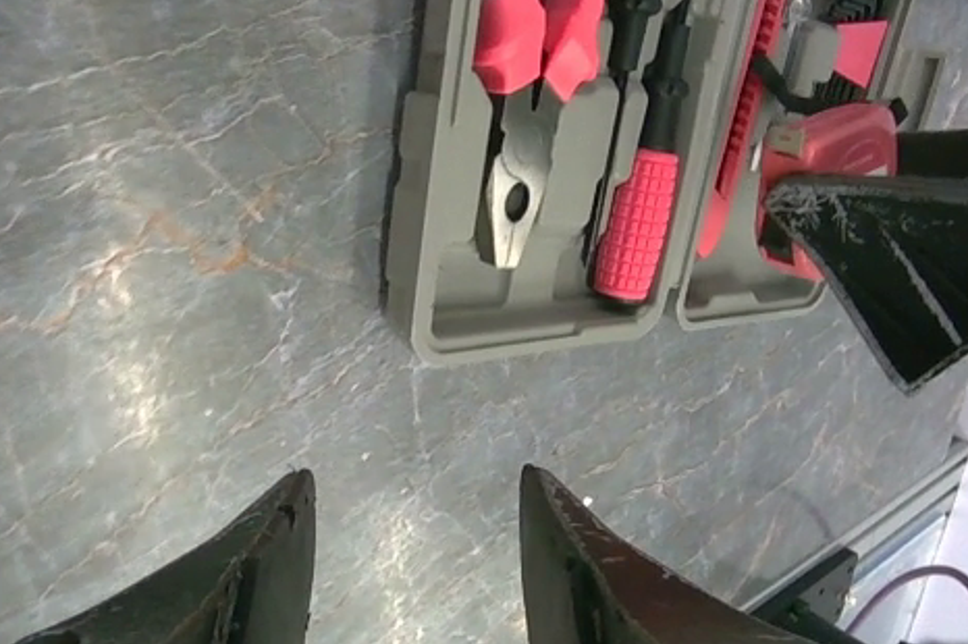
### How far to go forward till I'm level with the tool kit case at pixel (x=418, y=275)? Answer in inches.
approximately 3.7 inches

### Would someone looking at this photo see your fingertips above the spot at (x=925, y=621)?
yes

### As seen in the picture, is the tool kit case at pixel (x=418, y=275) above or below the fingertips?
above

